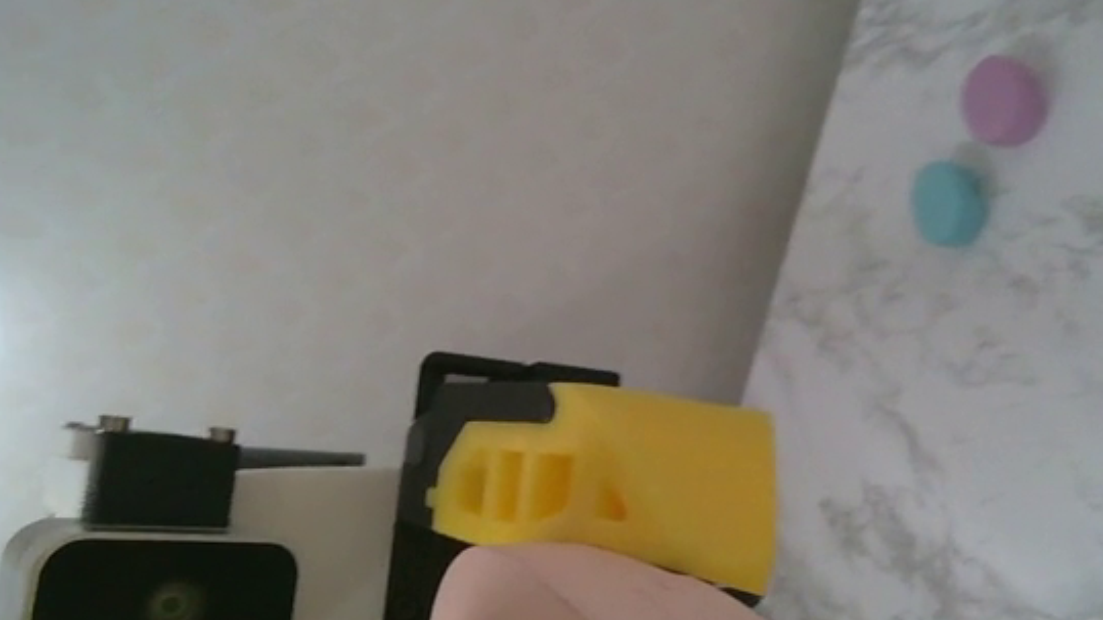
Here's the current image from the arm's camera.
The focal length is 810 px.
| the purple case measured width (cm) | 5.0 |
